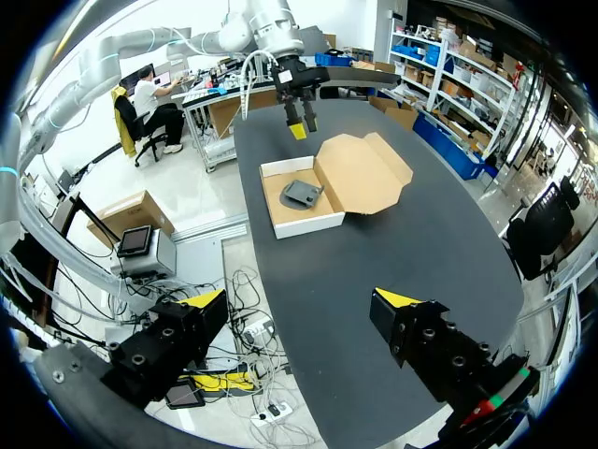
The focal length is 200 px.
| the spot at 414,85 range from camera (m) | 2.461 |
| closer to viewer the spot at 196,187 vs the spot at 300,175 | spot at 300,175 |
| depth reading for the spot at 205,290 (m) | 0.962 |
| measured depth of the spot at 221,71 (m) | 1.441 |
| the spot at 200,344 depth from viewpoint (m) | 0.069 |
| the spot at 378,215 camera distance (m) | 0.431 |
